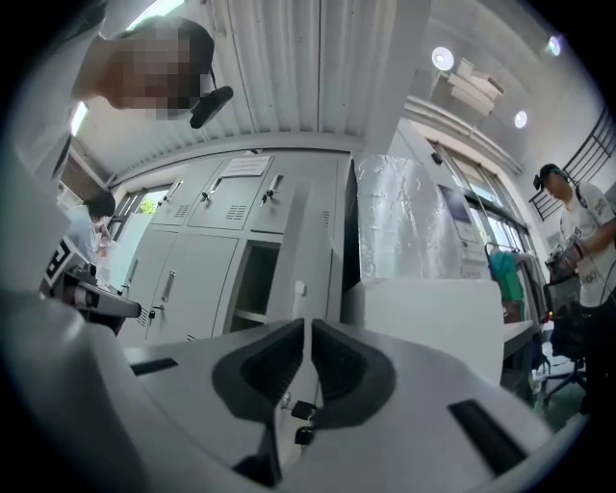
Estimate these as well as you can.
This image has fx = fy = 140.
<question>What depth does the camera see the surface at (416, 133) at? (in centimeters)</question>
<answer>184.9 centimeters</answer>
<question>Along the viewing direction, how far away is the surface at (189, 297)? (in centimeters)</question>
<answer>34.9 centimeters</answer>
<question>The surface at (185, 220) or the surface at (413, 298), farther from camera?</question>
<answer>The surface at (185, 220)</answer>
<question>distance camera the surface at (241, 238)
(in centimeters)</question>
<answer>43.0 centimeters</answer>
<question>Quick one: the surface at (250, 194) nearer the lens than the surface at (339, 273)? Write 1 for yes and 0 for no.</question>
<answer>0</answer>
